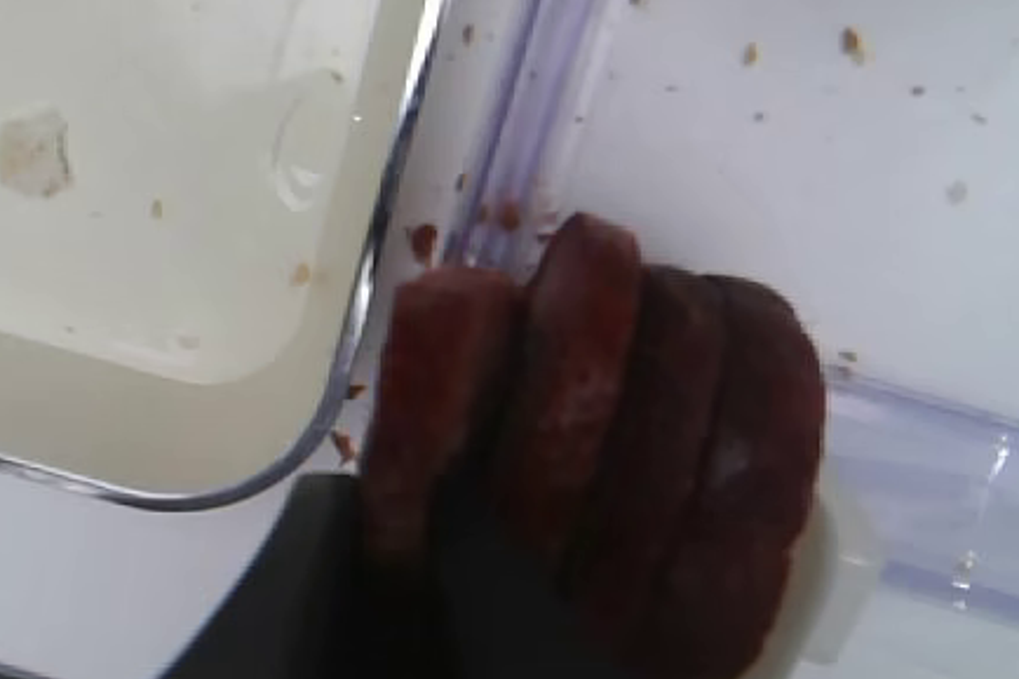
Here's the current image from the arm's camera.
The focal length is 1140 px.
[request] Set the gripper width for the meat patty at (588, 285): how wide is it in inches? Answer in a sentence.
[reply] I'd estimate 0.4 in.
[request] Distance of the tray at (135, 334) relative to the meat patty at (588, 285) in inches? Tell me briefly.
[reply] About 3.9 in, straight-line.
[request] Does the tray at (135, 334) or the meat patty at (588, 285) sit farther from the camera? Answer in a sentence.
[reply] The tray sits farther back.
